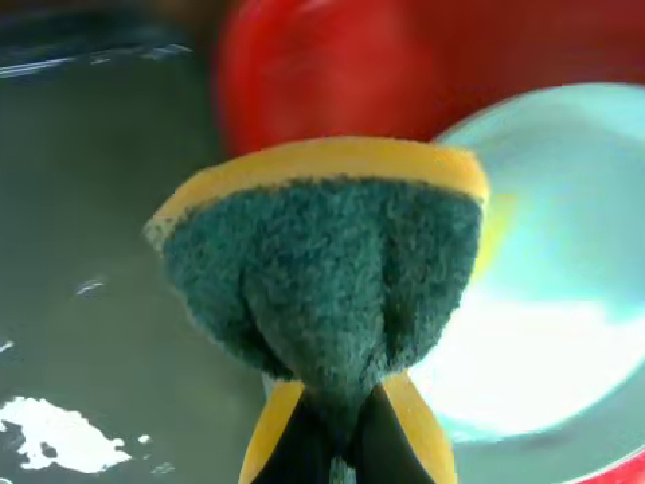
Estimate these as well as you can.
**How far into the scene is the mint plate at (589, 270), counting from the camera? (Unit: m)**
0.19 meters

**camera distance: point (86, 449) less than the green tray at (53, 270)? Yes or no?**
no

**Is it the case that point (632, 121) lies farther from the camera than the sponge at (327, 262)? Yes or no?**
yes

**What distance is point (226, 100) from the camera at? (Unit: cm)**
16 centimeters

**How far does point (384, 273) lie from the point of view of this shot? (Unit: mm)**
74 millimeters

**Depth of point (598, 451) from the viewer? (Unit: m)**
0.22 meters

